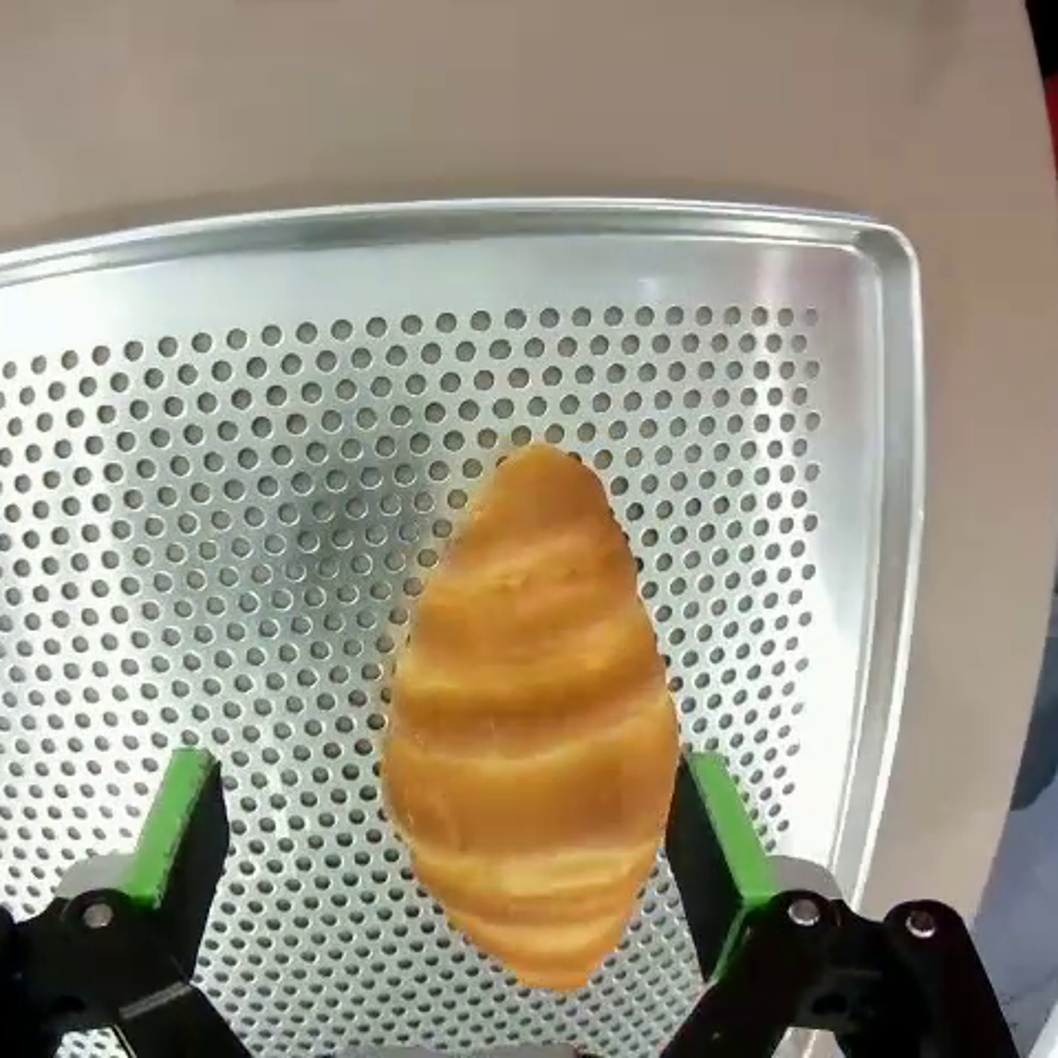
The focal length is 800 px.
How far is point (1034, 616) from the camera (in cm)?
22.6
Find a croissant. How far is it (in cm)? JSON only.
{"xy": [530, 750], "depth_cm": 15.8}
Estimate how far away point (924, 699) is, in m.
0.226
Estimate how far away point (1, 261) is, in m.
0.157
